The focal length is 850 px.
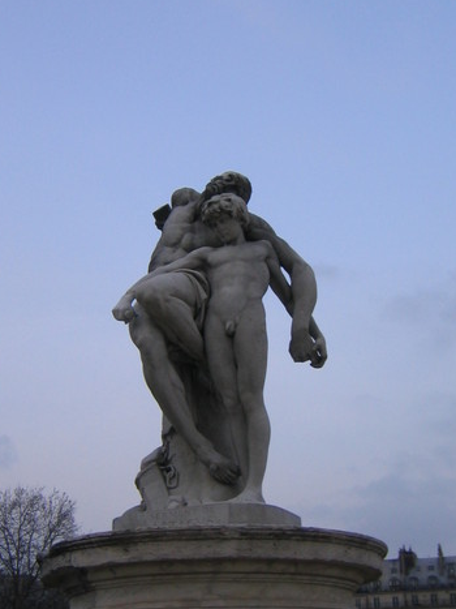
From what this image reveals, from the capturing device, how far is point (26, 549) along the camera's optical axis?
123ft

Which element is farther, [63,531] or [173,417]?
[63,531]

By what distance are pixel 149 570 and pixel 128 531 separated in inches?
10.5

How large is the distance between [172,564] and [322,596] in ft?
3.33

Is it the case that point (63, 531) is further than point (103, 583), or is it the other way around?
point (63, 531)

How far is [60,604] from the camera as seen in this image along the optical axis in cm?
3881

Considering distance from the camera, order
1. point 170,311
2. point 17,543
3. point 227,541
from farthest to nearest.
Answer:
point 17,543, point 170,311, point 227,541

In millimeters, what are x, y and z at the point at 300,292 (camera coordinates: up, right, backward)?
(96, 589, -6951)

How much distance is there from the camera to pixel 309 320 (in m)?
6.94

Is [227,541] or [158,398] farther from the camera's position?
[158,398]

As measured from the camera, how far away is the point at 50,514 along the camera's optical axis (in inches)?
1530

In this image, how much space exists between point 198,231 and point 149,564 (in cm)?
315

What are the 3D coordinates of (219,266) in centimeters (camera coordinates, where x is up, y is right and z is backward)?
(30, -7, -680)

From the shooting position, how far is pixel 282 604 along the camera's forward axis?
5.13 m

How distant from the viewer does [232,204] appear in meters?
6.91

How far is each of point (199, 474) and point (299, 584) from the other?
1.33 meters

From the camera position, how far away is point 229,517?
5655mm

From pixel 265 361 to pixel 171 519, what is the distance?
1.36m

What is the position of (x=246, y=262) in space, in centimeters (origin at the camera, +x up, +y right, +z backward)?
(33, 15, -680)

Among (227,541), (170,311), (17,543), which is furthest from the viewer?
(17,543)

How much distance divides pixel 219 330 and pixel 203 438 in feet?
2.67

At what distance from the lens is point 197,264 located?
6.84 meters

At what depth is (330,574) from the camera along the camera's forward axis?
5.30 metres
